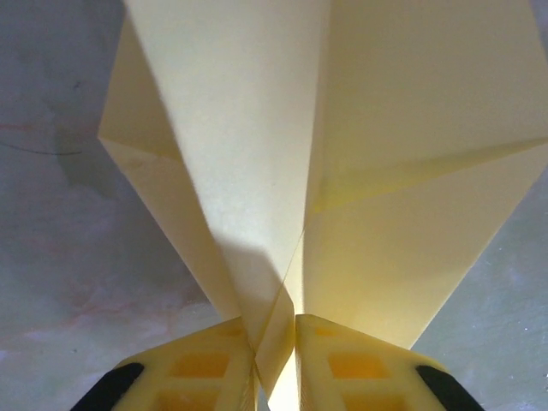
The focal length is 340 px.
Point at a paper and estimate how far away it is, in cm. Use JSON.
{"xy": [328, 154], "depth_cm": 9.2}
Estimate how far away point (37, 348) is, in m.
0.105
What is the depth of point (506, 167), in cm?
9.7
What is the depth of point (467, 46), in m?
0.086
